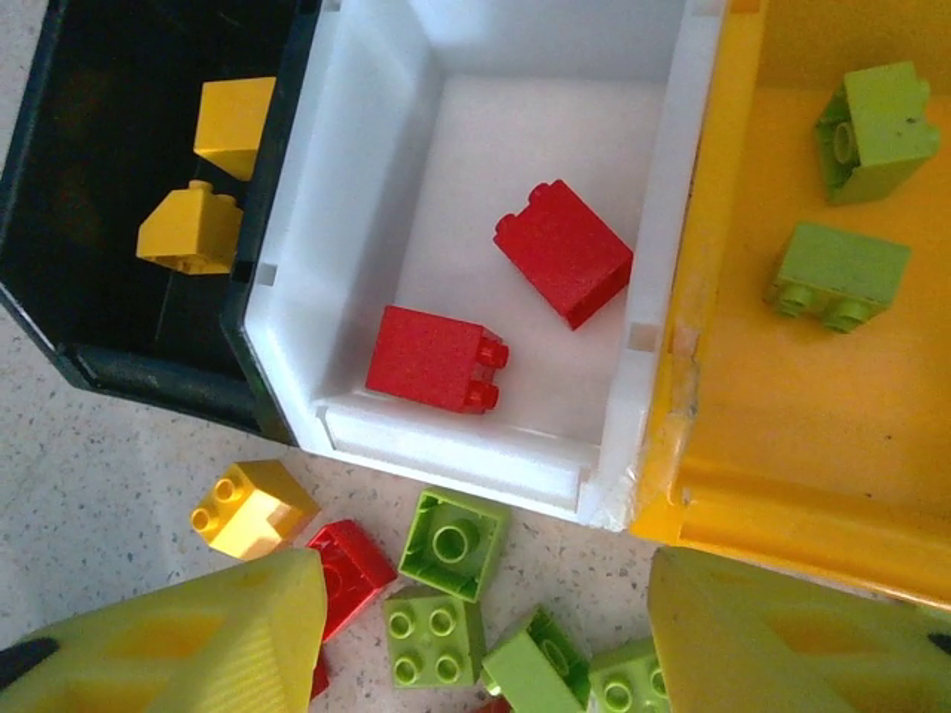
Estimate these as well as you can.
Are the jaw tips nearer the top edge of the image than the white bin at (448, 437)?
No.
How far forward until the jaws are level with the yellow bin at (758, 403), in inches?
4.3 in.
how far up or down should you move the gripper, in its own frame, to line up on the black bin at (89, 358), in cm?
3.3 cm down.
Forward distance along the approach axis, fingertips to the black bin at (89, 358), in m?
0.147 m.
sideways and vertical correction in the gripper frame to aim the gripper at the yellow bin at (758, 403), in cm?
9.7 cm right, 3.0 cm down.
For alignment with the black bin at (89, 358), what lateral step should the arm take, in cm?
16.4 cm left.
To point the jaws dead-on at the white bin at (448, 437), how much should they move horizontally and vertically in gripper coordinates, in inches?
0.5 in left, 1.4 in down.
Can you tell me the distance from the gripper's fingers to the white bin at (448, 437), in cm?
9.9 cm.
